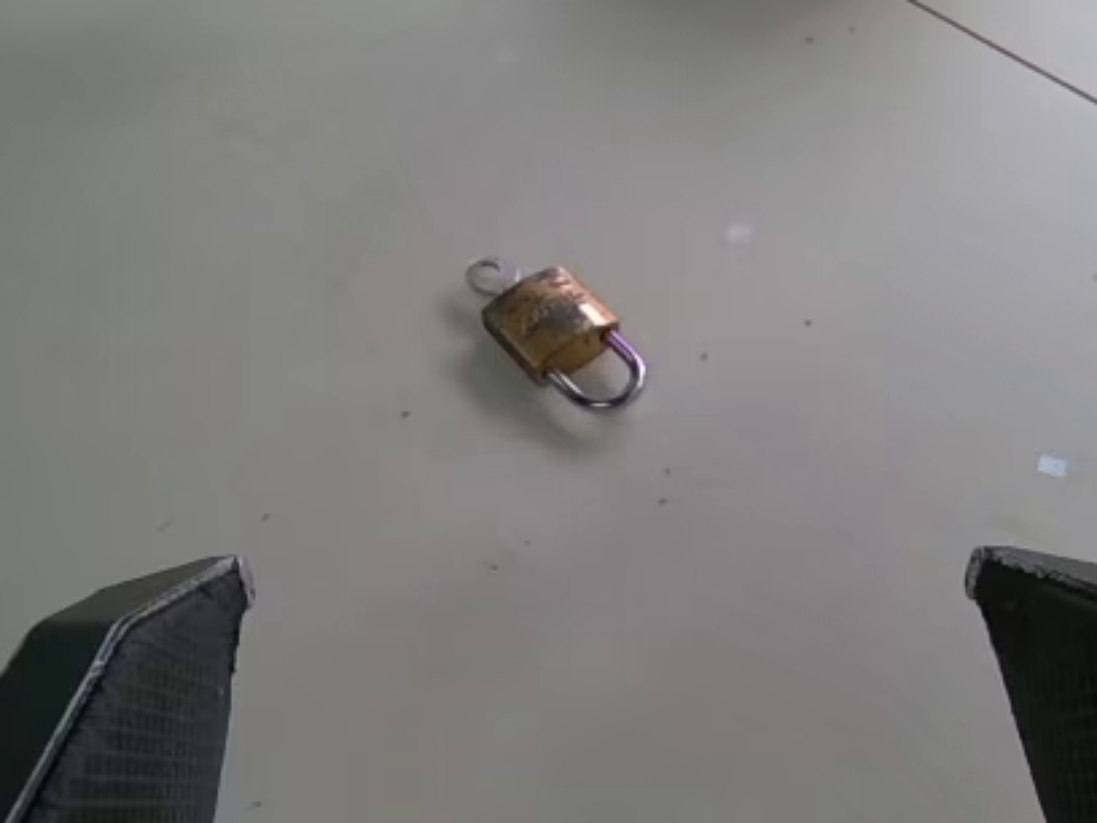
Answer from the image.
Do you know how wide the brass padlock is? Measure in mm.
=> About 24mm.
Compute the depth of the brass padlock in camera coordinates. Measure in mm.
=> About 249mm.
